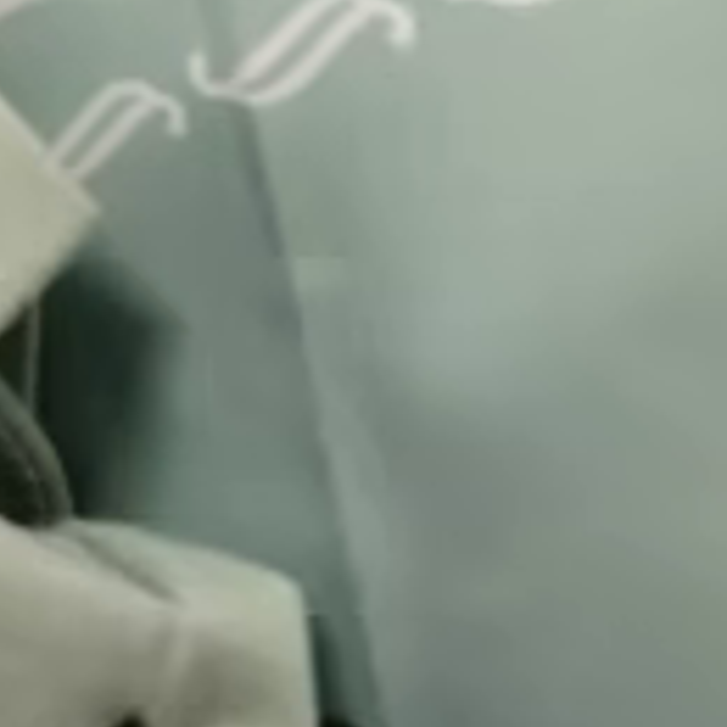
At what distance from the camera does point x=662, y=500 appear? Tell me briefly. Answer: Roughly 13.4cm.
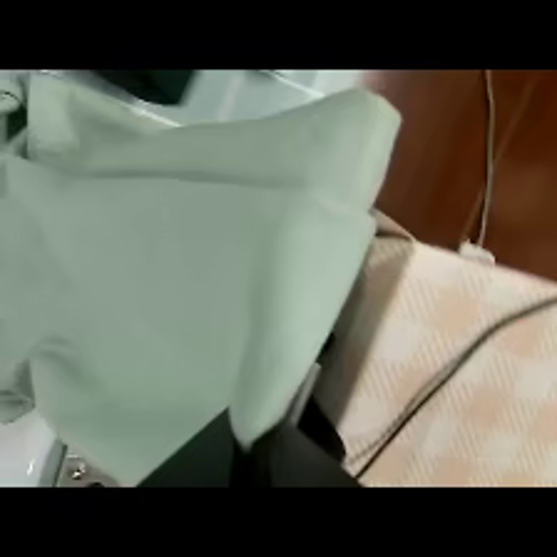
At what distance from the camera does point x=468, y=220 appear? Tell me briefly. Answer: Roughly 45.2cm.
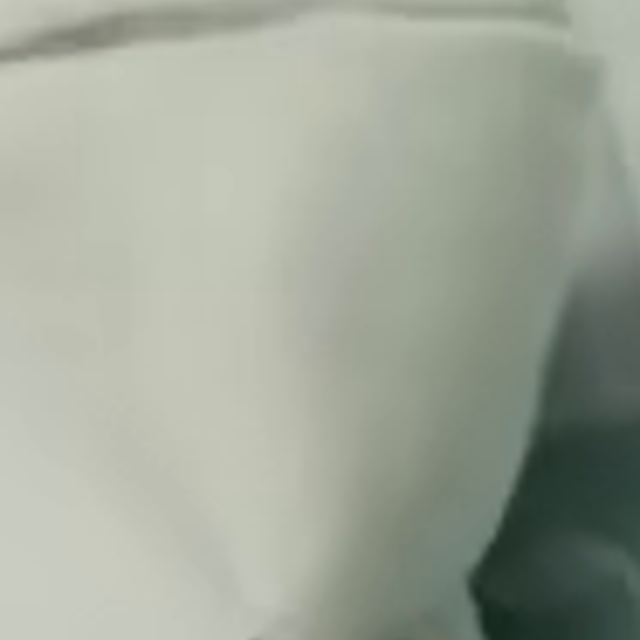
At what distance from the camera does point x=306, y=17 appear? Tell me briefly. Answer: Roughly 22.3cm.
